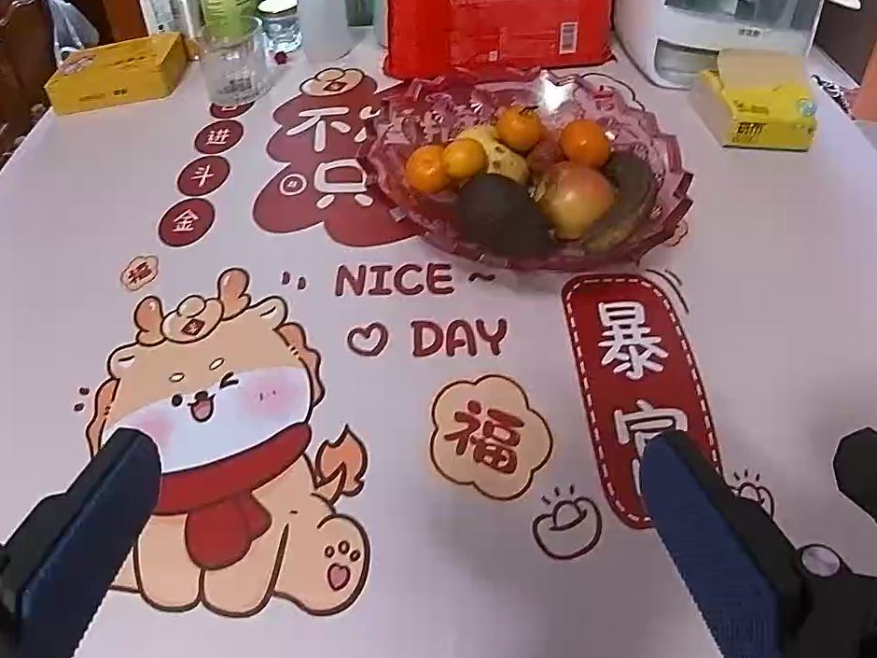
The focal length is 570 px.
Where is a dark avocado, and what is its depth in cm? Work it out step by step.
Position in the image: (497, 215)
Opposite edges: (458, 216), (544, 216)
Size in pixels = 544 - 458 = 86 px
True size ≈ 6.5 cm
Depth = focal length × true size / size in pixels = 570 × 6.5 / 86 = 43.1 cm
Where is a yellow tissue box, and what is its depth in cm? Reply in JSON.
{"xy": [145, 67], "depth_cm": 63.8}
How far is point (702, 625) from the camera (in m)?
0.26
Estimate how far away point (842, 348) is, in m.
0.38
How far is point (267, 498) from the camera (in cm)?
33.6
